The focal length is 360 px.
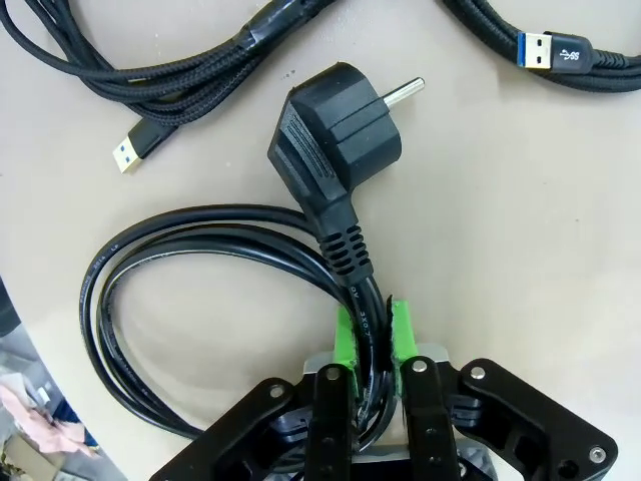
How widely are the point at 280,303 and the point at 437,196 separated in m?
0.08

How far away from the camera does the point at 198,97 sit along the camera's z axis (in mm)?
118

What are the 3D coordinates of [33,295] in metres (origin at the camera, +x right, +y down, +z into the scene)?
(-0.186, 0.031, 0.180)

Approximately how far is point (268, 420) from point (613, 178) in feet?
0.56

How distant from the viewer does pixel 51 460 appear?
78.07 inches

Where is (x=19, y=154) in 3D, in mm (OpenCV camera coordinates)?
(-164, -50, 143)

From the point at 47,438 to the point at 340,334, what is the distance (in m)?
2.53

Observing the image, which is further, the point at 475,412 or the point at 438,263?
the point at 438,263

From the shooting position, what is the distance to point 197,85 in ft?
0.39

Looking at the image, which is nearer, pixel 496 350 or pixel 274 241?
pixel 274 241

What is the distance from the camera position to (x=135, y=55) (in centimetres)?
12.3

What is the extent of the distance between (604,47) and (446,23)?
0.08m

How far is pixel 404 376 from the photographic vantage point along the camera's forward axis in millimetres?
101

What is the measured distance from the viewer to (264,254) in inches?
5.71

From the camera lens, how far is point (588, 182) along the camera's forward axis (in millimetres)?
128

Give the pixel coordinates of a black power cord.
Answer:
(201, 228)

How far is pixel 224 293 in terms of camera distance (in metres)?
0.16

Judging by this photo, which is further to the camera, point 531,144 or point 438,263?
point 438,263
